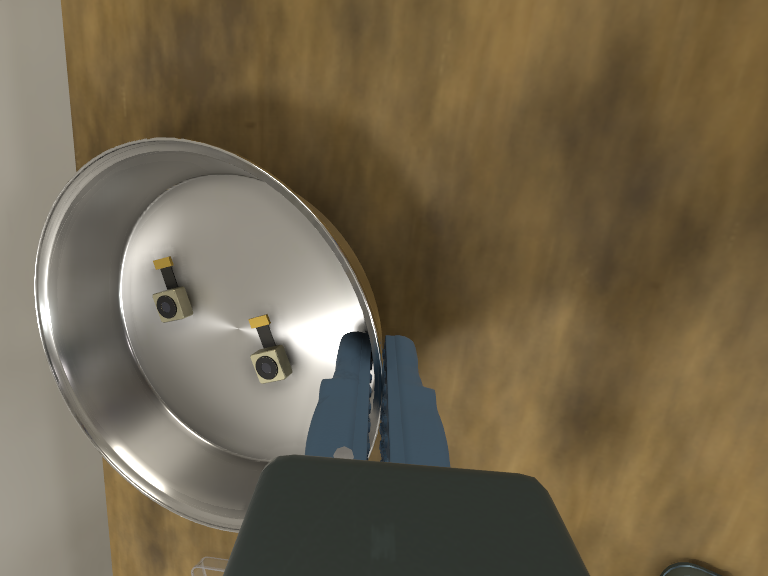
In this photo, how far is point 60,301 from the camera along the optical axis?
0.599 feet

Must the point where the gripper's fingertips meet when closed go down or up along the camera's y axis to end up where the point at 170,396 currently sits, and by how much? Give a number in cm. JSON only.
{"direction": "down", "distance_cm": 2.7}

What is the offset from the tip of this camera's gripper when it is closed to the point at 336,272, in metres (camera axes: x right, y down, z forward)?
(-0.015, -0.031, -0.002)

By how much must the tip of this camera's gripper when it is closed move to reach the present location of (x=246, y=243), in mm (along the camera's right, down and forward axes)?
(-52, -43, 8)

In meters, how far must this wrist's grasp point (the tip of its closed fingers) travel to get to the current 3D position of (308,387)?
0.036

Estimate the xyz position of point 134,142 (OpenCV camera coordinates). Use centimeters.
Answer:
(-8.1, -4.7, 14.3)

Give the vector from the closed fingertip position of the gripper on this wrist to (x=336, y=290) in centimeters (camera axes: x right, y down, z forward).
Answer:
(-1.5, -2.4, 0.0)

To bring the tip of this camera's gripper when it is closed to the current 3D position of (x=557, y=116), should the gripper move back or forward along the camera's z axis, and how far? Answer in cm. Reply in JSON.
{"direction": "back", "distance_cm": 2.0}

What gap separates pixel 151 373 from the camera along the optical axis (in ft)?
0.686

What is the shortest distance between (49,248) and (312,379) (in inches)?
4.49

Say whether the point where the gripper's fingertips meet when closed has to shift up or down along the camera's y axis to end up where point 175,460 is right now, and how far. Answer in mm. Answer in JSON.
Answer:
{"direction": "down", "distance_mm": 53}

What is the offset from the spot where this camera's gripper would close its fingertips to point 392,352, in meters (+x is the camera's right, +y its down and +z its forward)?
(0.006, -0.003, -0.017)

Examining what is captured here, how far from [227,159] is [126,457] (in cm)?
14.1

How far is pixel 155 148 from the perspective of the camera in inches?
5.64

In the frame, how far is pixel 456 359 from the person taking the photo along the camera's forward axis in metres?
0.180

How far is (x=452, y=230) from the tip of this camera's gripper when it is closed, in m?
0.055

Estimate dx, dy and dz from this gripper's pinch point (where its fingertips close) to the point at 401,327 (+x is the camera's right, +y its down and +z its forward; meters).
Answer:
(0.010, -0.009, 0.016)

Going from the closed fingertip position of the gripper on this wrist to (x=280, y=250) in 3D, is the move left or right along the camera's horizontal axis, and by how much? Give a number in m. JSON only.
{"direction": "left", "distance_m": 0.037}

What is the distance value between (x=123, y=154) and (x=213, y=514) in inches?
5.61

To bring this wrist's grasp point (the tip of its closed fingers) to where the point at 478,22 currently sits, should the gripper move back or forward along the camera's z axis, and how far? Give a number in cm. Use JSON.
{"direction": "back", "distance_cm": 2.0}
